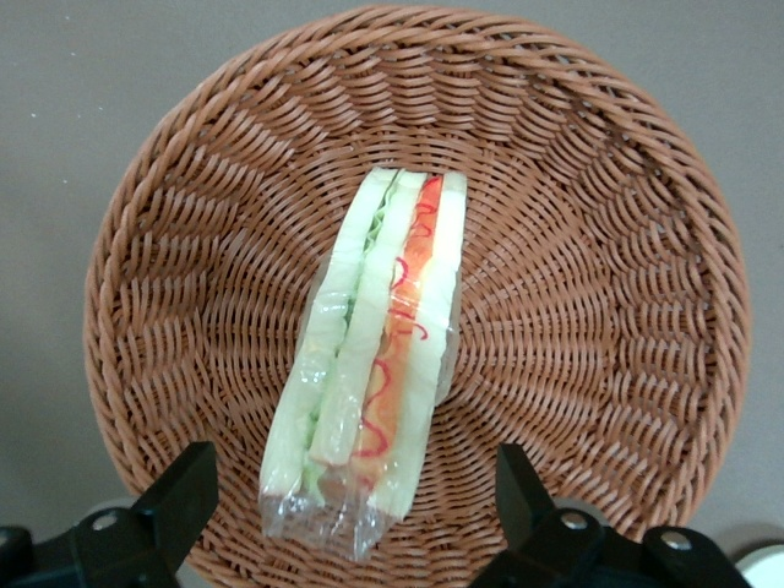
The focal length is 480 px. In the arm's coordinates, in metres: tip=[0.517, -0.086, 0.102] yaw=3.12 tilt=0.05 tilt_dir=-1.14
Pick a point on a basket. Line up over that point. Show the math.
Basket: pixel (611, 308)
Spot straight below the gripper: (360, 452)
Gap right in the image ≈ 0.123 m
Gap up in the image ≈ 0.038 m
Image right, in the arm's axes = (cos(yaw), sin(yaw)) = (cos(3.12), sin(3.12)) = (-1.000, 0.022)
Image up, in the arm's axes = (-sin(yaw), cos(yaw)) = (-0.022, -1.000)
Move = gap right * image right + gap up * image up = 0.123 * (-1.000, 0.022) + 0.038 * (-0.022, -1.000) = (-0.124, -0.035) m
New position = tip + move = (0.517, -0.086) + (-0.124, -0.035) = (0.393, -0.121) m
Length of the move = sqrt((-0.124)^2 + (-0.035)^2) = 0.129 m
Lined up to begin with (within 0.02 m)? 0.129 >= 0.02, so no
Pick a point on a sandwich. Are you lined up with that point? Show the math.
Sandwich: pixel (379, 344)
Spot straight below the gripper: (360, 452)
Gap right in the image ≈ 0.007 m
Gap up in the image ≈ 0.038 m
Image right, in the arm's axes = (cos(yaw), sin(yaw)) = (cos(3.12), sin(3.12)) = (-1.000, 0.022)
Image up, in the arm's axes = (-sin(yaw), cos(yaw)) = (-0.022, -1.000)
Move = gap right * image right + gap up * image up = 0.007 * (-1.000, 0.022) + 0.038 * (-0.022, -1.000) = (-0.008, -0.038) m
New position = tip + move = (0.517, -0.086) + (-0.008, -0.038) = (0.509, -0.124) m
Length of the move = sqrt((-0.008)^2 + (-0.038)^2) = 0.039 m
Lined up (within 0.02 m)? 0.039 >= 0.02, so no
